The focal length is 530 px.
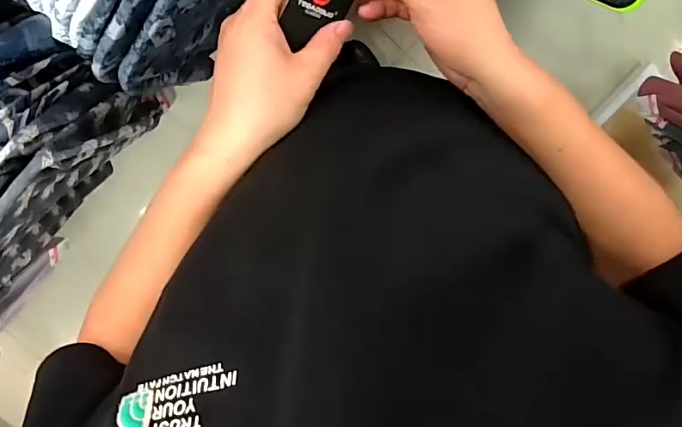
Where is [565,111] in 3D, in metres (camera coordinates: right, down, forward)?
(0.166, -0.075, 0.358)

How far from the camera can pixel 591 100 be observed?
1.53 meters

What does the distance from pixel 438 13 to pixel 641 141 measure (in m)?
1.33

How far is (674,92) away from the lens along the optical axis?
1055 millimetres

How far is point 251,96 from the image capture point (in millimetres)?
346

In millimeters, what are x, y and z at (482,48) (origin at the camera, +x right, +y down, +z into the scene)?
(101, -114, 346)

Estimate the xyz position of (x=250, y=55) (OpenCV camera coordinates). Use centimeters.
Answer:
(-5.8, -10.7, 34.1)

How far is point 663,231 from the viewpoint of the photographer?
36.7 centimetres

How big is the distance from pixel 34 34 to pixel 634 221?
2.318ft

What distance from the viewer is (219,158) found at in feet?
1.16

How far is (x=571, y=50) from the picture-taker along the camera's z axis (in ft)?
4.66

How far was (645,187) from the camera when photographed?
37.0cm

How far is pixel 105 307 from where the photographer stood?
0.38 metres

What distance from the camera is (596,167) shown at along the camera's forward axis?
36.1cm
